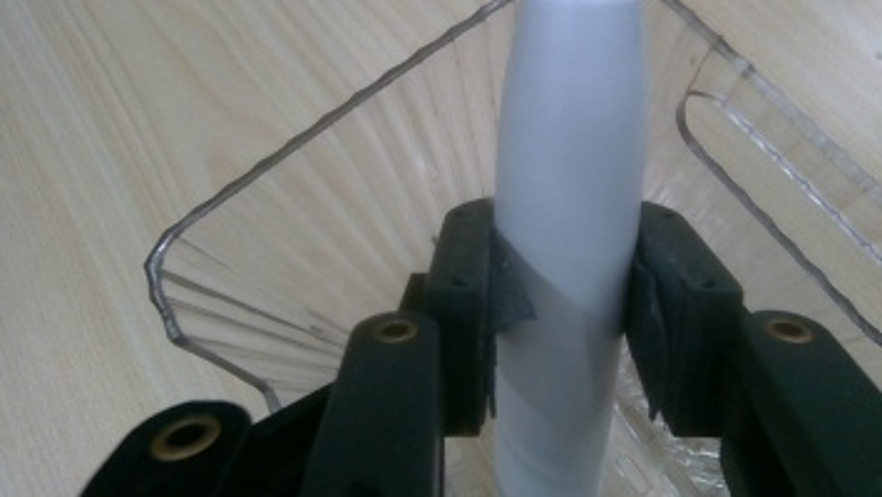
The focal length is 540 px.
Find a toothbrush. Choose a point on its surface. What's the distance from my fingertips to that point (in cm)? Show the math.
Where the fingertips would meet: pixel (550, 237), depth ≈ 11.2 cm
Toothbrush: pixel (570, 175), depth ≈ 8.3 cm
Forward = object depth − fingertip depth = 8.3 − 11.2 = -2.9 cm
Right of the fingertips ≈ 0.1 cm
Down from the fingertips ≈ -1.1 cm
Total distance = √(forward² + right² + down²) = √((-2.9)² + 0.1² + (-1.1)²) = 3.1 cm
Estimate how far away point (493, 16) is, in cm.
22.9
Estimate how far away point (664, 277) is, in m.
0.081
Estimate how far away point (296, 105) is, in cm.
21.4
